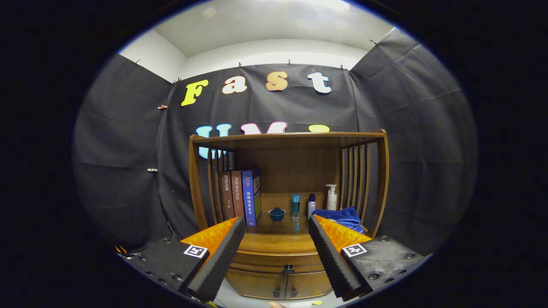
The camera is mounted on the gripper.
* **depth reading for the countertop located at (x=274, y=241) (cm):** 39.8
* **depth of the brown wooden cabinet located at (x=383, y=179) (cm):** 30.5
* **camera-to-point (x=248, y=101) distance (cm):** 105.9
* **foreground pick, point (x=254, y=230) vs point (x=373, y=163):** point (x=254, y=230)
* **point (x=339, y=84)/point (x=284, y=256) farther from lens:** point (x=339, y=84)
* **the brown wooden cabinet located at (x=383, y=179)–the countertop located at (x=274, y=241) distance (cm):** 40.9
